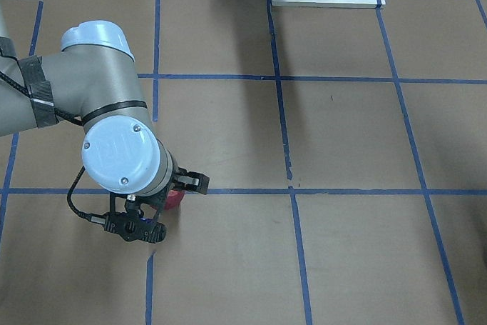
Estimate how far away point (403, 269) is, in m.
0.805
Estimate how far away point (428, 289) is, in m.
0.794
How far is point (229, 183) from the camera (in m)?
0.864
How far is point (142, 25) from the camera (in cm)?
103.1
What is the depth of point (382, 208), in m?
0.860
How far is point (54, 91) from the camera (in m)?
0.530
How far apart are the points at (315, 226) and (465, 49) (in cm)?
52.8
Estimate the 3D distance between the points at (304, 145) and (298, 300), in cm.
27.3
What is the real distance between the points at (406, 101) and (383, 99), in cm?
4.4
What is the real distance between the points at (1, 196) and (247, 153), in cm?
43.1
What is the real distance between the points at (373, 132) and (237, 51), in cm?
30.6
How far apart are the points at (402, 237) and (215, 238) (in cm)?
31.4
